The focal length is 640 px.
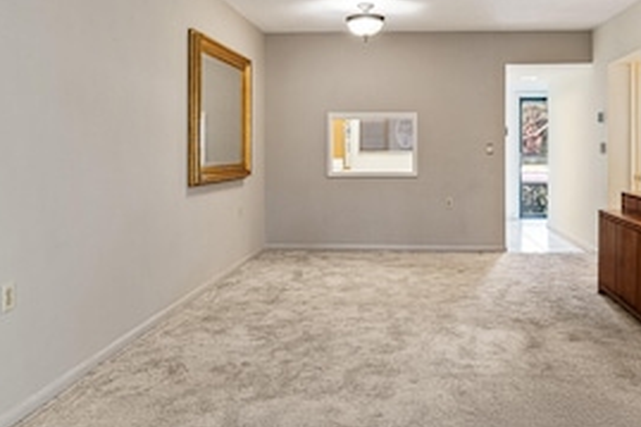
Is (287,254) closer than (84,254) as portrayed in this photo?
No

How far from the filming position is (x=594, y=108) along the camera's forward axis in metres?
7.00

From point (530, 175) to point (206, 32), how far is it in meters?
7.64

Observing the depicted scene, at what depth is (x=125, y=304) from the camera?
4135 mm

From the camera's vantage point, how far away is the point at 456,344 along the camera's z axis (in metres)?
3.99

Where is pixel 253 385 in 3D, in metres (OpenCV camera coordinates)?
(-0.31, 0.85, 3.42)

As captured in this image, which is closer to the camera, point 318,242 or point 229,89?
point 229,89

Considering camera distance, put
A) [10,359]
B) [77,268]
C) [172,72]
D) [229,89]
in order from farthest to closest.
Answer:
1. [229,89]
2. [172,72]
3. [77,268]
4. [10,359]

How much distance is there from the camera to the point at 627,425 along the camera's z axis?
2.75 m

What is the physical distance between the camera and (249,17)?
21.6 feet

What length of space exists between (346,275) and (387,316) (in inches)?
59.0

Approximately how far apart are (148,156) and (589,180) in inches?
211

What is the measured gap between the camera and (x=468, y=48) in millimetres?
7159

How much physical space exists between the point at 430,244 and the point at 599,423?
476 centimetres

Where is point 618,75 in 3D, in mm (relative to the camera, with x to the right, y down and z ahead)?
(3183, -1475, 6335)

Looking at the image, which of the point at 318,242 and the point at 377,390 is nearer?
the point at 377,390

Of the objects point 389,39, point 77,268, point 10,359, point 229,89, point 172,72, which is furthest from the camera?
point 389,39

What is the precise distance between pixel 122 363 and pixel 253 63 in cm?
404

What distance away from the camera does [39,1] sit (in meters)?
3.09

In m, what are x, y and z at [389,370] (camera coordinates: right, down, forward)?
(0.40, 0.83, 3.55)

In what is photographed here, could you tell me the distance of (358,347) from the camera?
3.99m

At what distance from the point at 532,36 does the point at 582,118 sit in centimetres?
127

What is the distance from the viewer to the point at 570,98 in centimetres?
806
